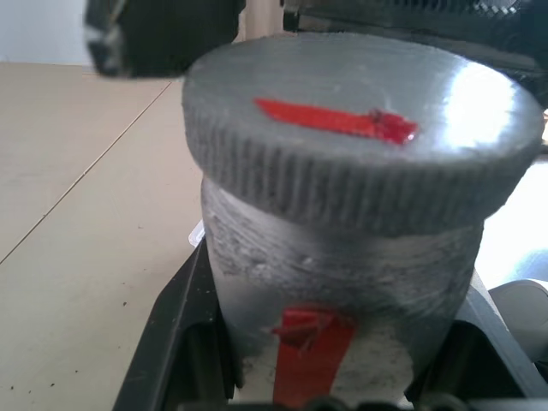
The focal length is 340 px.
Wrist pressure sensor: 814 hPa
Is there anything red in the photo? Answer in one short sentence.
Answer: Yes, there are red marks in the photo.
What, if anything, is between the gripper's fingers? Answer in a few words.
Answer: A silvery-grey jar with a ridged lid
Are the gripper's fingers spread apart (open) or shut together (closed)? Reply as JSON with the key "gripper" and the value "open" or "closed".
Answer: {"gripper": "open"}
Depth reading at the jar at x=342, y=283 in cm? A rough figure will do.
Answer: 6 cm.
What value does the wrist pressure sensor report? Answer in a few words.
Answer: 814 hPa
